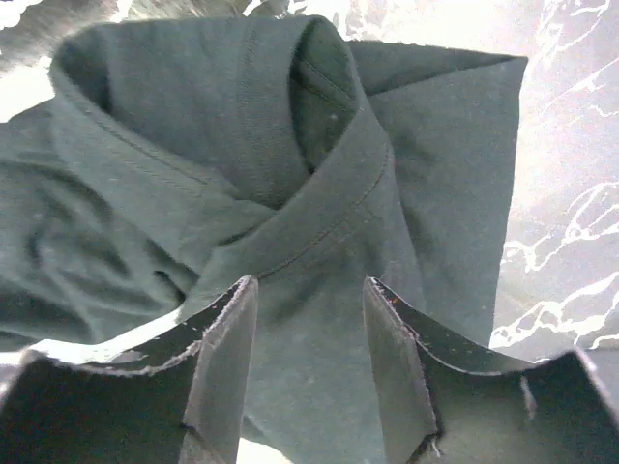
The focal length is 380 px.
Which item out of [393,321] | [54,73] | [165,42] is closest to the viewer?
[393,321]

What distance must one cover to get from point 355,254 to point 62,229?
0.445ft

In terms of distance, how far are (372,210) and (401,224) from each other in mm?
25

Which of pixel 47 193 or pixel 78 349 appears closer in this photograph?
pixel 47 193

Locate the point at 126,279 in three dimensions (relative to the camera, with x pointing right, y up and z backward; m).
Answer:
(-0.089, -0.021, -0.178)

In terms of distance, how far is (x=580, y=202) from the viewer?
231 mm

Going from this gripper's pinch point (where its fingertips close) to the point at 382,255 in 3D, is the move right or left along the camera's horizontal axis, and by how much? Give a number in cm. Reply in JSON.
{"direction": "right", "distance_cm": 3.0}

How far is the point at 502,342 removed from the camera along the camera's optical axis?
0.827 feet

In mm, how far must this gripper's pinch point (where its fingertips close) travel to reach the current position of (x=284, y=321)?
28

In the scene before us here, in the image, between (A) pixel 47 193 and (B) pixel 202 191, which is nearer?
(B) pixel 202 191

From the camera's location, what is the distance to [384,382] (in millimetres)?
107

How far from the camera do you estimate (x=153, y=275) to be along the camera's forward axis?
176mm

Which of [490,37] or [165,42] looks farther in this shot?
[490,37]

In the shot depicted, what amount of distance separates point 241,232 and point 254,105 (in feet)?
0.175

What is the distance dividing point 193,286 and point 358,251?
0.252 feet

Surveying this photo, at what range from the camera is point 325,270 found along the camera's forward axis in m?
0.157

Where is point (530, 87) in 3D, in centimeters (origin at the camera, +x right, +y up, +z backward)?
(12.0, 8.2, -20.7)

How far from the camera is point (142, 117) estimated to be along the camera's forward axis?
0.146 meters

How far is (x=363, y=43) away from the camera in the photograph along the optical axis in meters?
0.188

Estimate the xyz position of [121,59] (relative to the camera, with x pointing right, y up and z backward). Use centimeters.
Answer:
(-7.3, 6.7, -14.2)

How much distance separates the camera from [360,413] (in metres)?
0.186

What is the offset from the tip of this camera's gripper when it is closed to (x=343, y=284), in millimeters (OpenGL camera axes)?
(15, -1, -11)

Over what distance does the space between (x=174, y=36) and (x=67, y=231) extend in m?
0.101

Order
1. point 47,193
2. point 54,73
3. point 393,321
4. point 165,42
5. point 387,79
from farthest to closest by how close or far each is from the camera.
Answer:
point 387,79 > point 47,193 > point 165,42 > point 54,73 > point 393,321

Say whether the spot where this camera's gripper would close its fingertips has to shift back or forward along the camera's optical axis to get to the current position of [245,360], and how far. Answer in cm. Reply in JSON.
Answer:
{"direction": "back", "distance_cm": 2.6}

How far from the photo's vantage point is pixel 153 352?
0.078 m

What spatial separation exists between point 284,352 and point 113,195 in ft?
0.321
